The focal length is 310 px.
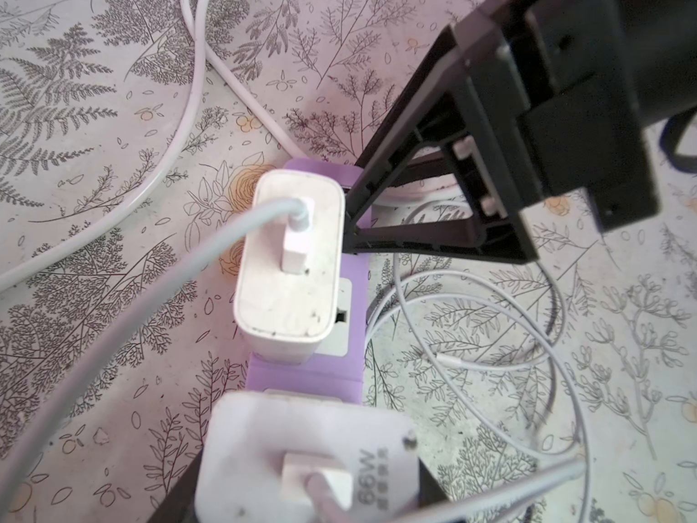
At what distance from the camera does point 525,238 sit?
10.9 centimetres

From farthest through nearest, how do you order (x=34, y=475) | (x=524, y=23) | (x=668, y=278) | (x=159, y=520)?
(x=668, y=278) > (x=34, y=475) > (x=524, y=23) > (x=159, y=520)

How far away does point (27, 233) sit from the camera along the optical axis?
14.6cm

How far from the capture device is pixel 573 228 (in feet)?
0.73

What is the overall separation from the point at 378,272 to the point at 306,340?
10.7cm

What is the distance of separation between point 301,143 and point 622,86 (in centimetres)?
15.8

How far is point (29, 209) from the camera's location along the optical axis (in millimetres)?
151

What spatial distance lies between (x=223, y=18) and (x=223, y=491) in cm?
28.8

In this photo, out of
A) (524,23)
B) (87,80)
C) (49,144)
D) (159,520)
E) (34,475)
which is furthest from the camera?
(87,80)

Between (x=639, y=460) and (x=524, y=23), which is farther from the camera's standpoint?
(x=639, y=460)

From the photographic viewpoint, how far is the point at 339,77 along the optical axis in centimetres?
23.2

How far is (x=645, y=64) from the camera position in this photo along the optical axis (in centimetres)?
9.2

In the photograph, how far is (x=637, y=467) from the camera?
17.2 centimetres

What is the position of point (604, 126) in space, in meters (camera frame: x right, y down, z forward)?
(0.063, -0.031, 0.088)

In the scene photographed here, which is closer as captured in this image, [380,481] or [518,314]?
[380,481]

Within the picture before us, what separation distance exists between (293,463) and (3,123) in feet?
0.84

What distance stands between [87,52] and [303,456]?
0.913 feet

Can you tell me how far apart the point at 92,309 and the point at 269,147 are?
134 mm

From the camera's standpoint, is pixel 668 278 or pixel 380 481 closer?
pixel 380 481

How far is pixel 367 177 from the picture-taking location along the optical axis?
119mm

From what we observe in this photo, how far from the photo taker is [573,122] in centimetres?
8.8

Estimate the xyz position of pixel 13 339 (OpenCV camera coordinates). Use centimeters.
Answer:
(-16.3, 3.5, 12.7)

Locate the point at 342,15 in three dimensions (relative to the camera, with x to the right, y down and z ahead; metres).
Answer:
(-0.007, -0.185, 0.258)
